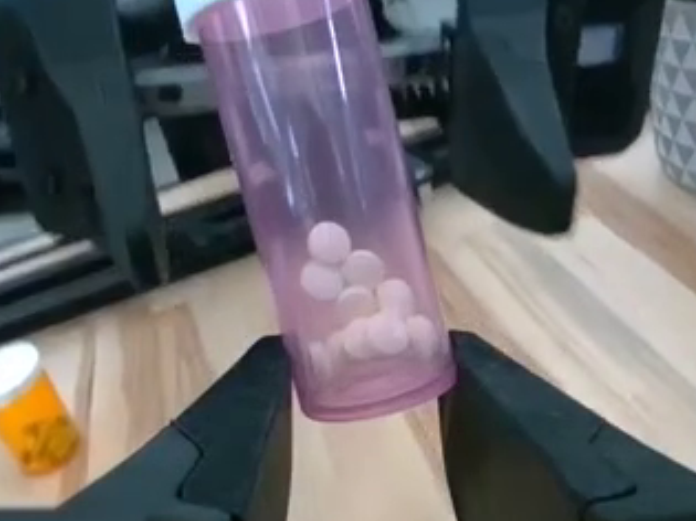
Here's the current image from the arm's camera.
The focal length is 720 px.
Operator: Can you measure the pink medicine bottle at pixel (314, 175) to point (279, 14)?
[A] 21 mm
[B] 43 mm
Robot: A
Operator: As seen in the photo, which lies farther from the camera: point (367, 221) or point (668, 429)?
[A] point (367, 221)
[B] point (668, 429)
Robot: B
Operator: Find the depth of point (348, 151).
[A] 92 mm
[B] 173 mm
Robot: A
